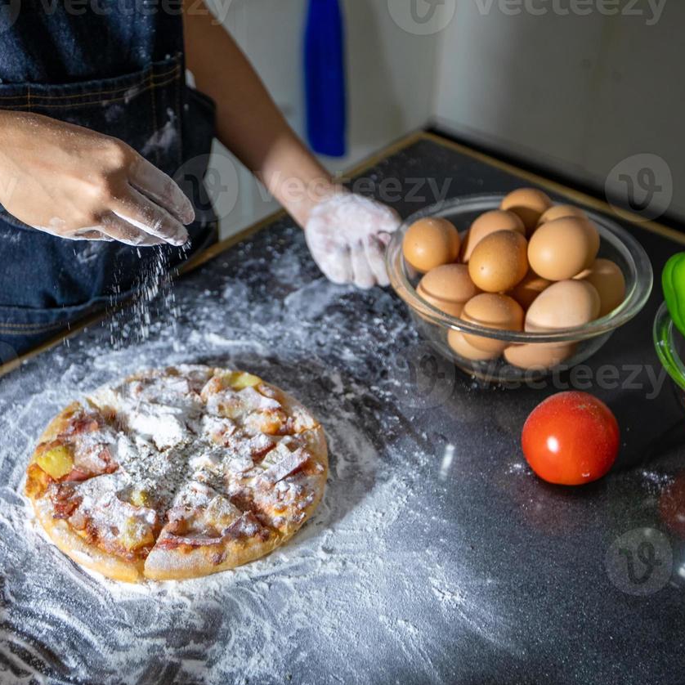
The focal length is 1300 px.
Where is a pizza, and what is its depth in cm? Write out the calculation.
Position in the image: (178, 473)
Edges: (27, 495), (327, 452)
Size in the image = sqrt((327 - 27)^2 + (495 - 452)^2) = 303 px
True size: about 20.1 cm
Depth = focal length * true size / size in the image = 1300 * 20.1 / 303 = 86.2 cm
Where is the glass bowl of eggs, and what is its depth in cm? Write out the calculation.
Position in the image: (516, 283)
Edges: (388, 270), (651, 289)
Size in the image = sqrt((651 - 388)^2 + (289 - 270)^2) = 264 px
True size: about 18.5 cm
Depth = focal length * true size / size in the image = 1300 * 18.5 / 264 = 91.1 cm
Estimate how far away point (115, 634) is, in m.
0.79
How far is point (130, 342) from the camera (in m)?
1.00
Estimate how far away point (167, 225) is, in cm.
86.2
